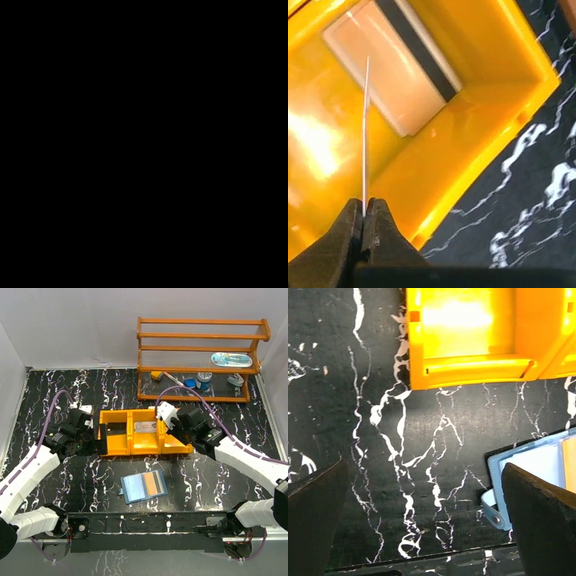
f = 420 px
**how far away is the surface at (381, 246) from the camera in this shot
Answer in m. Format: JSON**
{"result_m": 0.093}

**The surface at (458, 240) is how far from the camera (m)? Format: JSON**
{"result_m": 0.317}

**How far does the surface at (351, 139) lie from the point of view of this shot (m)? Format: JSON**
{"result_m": 0.264}

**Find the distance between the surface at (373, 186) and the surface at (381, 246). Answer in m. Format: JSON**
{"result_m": 0.182}

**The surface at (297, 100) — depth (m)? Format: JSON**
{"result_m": 0.243}

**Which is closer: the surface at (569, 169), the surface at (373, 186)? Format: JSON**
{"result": "surface at (373, 186)"}

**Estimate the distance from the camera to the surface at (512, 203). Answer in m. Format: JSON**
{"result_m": 0.340}

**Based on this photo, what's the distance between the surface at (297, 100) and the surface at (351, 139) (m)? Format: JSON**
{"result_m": 0.043}

